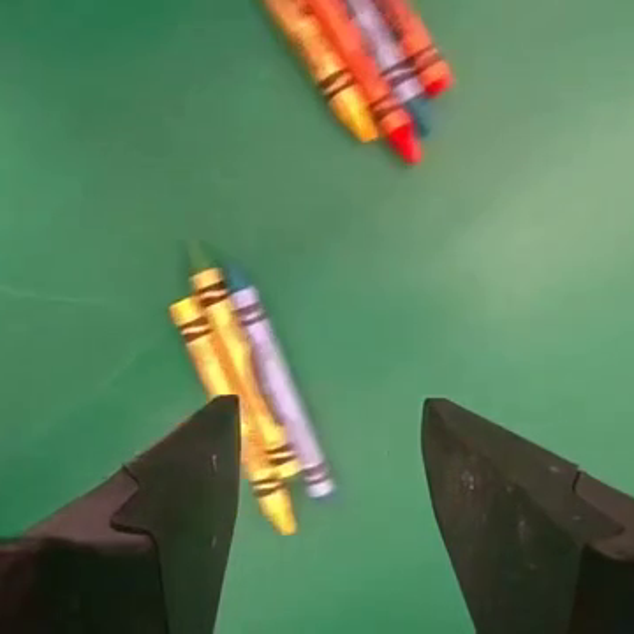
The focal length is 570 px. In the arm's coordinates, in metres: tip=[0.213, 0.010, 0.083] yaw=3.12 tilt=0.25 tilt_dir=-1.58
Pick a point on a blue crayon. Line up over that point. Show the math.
Blue crayon: at (270, 363)
Going straight down, the gripper lands at: (312, 350)
Error right in the picture ≈ -0.015 m
Error up in the picture ≈ -0.003 m
Picture right, in the arm's axes = (cos(yaw), sin(yaw)) = (cos(3.12), sin(3.12)) = (-1.000, 0.022)
Picture up, in the arm's axes = (-sin(yaw), cos(yaw)) = (-0.022, -1.000)
Move = error right * picture right + error up * picture up = -0.015 * (-1.000, 0.022) + (-0.003) * (-0.022, -1.000) = (0.015, 0.003) m
Goal = tip + move = (0.213, 0.010) + (0.015, 0.003) = (0.228, 0.013) m
Length of the move = sqrt(0.015^2 + 0.003^2) = 0.015 m
Lined up to begin with (within 0.02 m)? 0.015 < 0.02, so yes
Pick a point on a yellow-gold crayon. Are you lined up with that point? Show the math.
Yellow-gold crayon: at (212, 291)
Going straight down, the gripper lands at: (312, 350)
Error right in the picture ≈ -0.034 m
Error up in the picture ≈ 0.021 m
Picture right, in the arm's axes = (cos(yaw), sin(yaw)) = (cos(3.12), sin(3.12)) = (-1.000, 0.022)
Picture up, in the arm's axes = (-sin(yaw), cos(yaw)) = (-0.022, -1.000)
Move = error right * picture right + error up * picture up = -0.034 * (-1.000, 0.022) + 0.021 * (-0.022, -1.000) = (0.034, -0.022) m
Goal = tip + move = (0.213, 0.010) + (0.034, -0.022) = (0.247, -0.012) m
Length of the move = sqrt(0.034^2 + (-0.022)^2) = 0.040 m
Lined up (within 0.02 m)? 0.040 >= 0.02, so no
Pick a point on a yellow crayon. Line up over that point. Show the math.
Yellow crayon: at (189, 317)
Going straight down, the gripper lands at: (312, 350)
Error right in the picture ≈ -0.042 m
Error up in the picture ≈ 0.013 m
Picture right, in the arm's axes = (cos(yaw), sin(yaw)) = (cos(3.12), sin(3.12)) = (-1.000, 0.022)
Picture up, in the arm's axes = (-sin(yaw), cos(yaw)) = (-0.022, -1.000)
Move = error right * picture right + error up * picture up = -0.042 * (-1.000, 0.022) + 0.013 * (-0.022, -1.000) = (0.042, -0.014) m
Goal = tip + move = (0.213, 0.010) + (0.042, -0.014) = (0.255, -0.004) m
Length of the move = sqrt(0.042^2 + (-0.014)^2) = 0.044 m
Lined up to begin with (within 0.02 m)? 0.044 >= 0.02, so no
